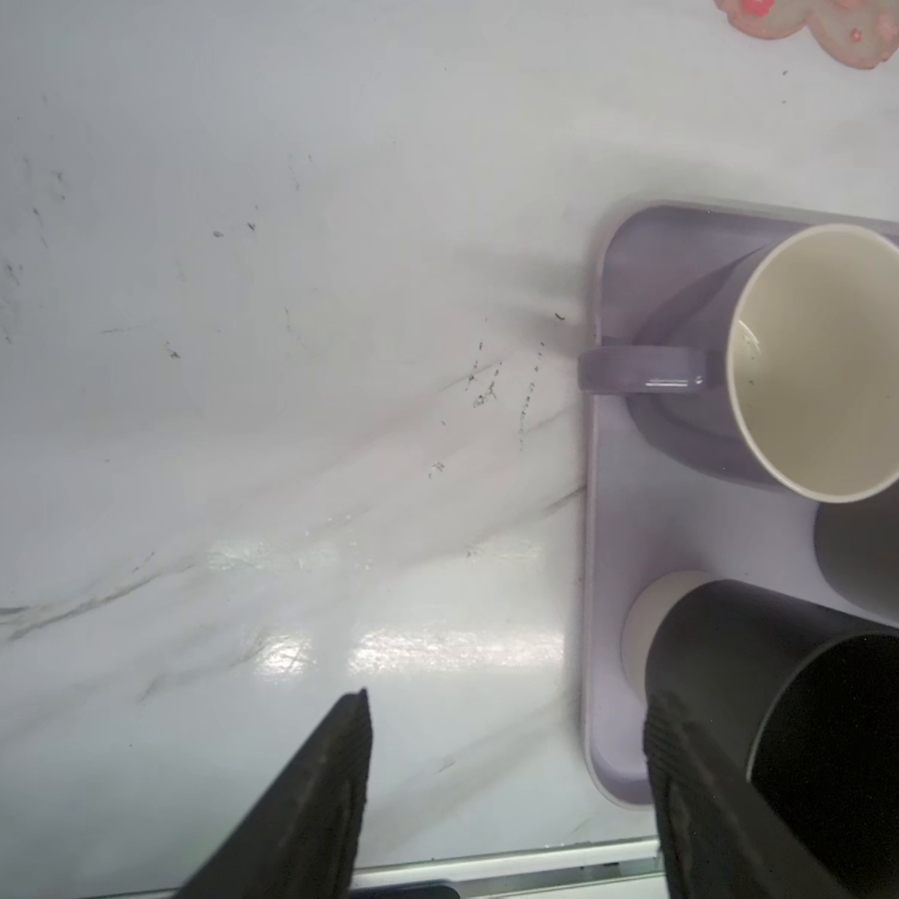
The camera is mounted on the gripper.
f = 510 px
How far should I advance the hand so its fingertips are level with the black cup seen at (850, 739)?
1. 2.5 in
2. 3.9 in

1

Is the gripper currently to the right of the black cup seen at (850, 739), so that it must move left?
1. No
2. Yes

1

